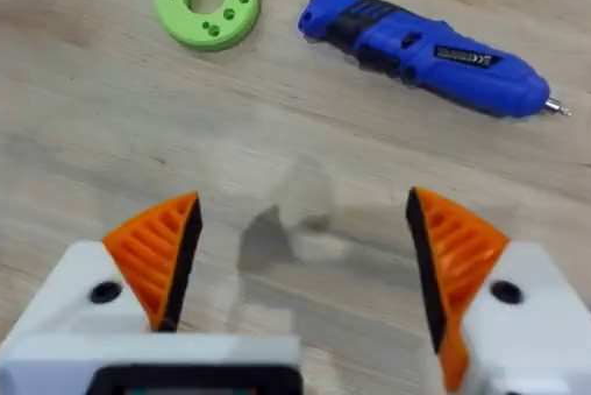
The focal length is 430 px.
the screwdriver measured length:
22.6 cm
which farther the green disc vs the screwdriver:
the green disc
the screwdriver measured width:
5.1 cm
Euclidean the screwdriver located at (421, 51)–the green disc located at (207, 4):
19.2 cm
